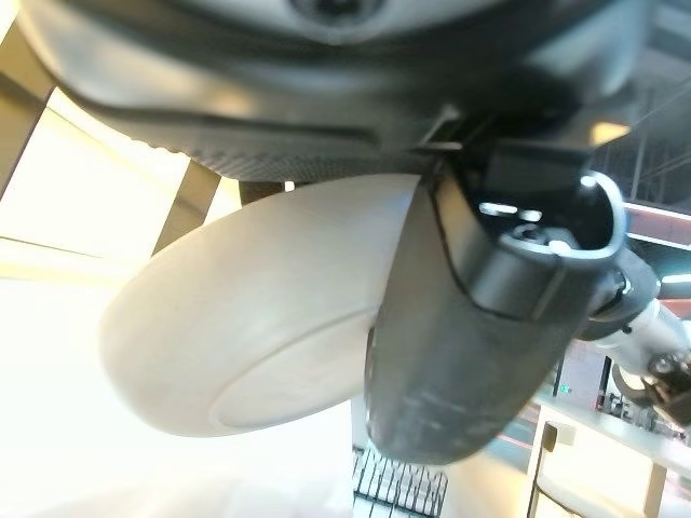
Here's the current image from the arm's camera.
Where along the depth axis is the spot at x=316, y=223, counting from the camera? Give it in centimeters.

~8.6 centimeters.

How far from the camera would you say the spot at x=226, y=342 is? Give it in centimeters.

~9.4 centimeters.

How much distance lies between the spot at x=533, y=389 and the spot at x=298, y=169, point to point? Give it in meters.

~0.070 meters.

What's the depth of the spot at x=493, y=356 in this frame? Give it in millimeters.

~62 millimeters.

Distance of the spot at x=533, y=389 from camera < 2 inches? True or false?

False.

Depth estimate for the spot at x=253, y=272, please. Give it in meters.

~0.089 meters.

